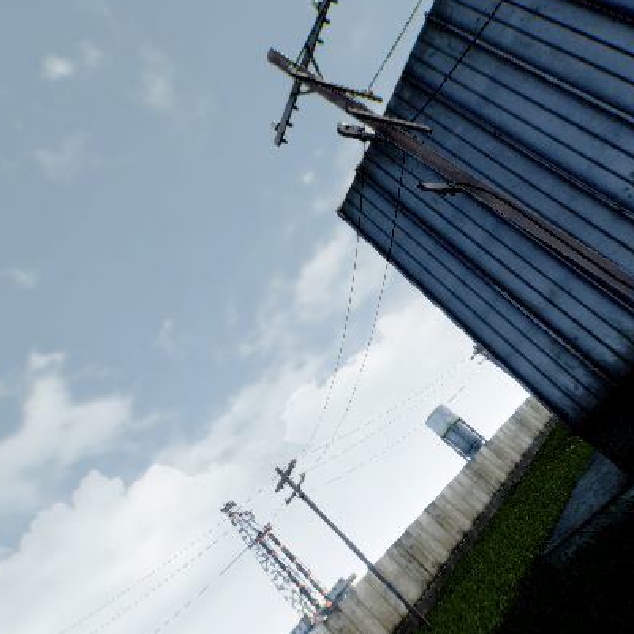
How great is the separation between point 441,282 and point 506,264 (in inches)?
75.9

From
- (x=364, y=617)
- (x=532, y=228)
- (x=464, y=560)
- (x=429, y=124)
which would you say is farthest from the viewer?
(x=464, y=560)

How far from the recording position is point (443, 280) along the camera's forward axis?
45.6 feet

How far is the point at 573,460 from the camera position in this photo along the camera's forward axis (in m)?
20.8

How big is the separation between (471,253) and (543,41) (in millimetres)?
4849

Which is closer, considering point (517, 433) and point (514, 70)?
point (514, 70)

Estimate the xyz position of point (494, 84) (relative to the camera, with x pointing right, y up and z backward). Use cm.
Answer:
(434, 557, -1266)

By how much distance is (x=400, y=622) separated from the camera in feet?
79.9

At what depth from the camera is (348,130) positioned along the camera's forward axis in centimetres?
694

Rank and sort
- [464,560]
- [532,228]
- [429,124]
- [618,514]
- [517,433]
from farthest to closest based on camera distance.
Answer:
[517,433] > [464,560] > [429,124] > [618,514] > [532,228]

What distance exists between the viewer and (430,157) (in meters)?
7.16

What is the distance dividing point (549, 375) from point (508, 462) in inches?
1221

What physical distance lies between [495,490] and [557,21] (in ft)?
105

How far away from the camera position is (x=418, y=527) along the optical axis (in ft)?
98.5

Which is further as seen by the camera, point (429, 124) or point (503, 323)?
point (429, 124)

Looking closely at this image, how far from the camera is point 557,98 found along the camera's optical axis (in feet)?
37.8

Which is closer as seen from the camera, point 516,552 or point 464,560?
point 516,552

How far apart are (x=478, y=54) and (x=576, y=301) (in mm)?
6578

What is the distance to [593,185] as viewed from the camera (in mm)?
10971

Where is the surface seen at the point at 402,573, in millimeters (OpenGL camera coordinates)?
(4836, -14277, -26831)

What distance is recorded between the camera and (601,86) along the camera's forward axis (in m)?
10.8

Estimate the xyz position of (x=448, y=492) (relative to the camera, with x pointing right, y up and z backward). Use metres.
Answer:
(9.16, -12.15, -33.64)

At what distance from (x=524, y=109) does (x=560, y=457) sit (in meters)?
20.6
